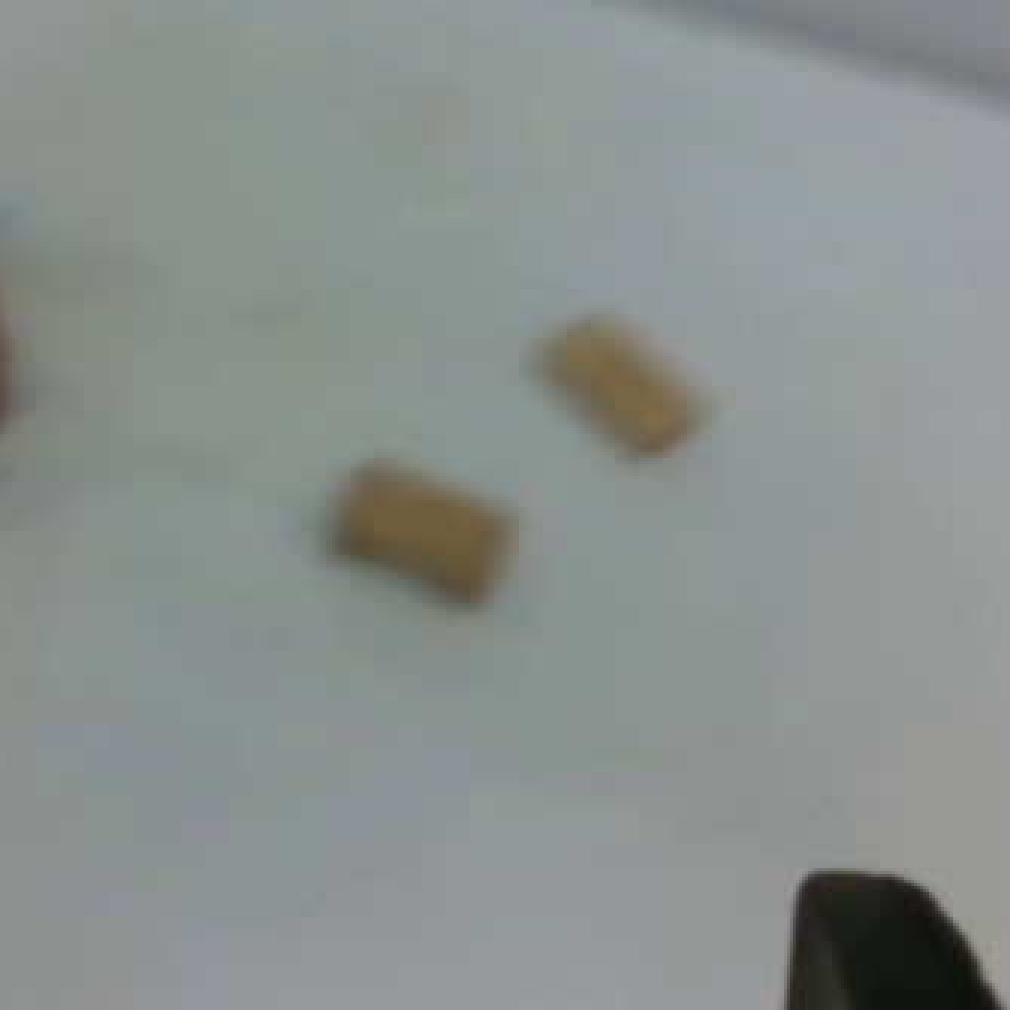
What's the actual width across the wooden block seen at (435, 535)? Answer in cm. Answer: 3.5 cm
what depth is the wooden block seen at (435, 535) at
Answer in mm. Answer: 645 mm
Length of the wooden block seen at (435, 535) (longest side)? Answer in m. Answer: 0.059 m
